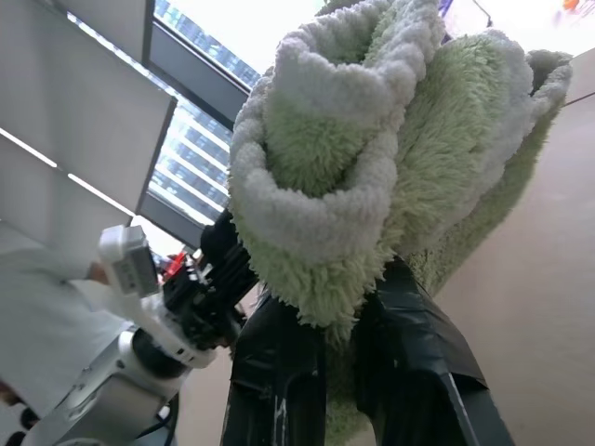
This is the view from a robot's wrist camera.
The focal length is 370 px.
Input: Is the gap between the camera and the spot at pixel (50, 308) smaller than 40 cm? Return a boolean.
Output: false
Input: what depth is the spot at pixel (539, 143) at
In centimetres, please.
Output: 9.2 cm
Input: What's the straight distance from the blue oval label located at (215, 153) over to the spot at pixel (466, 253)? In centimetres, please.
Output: blue oval label not visible
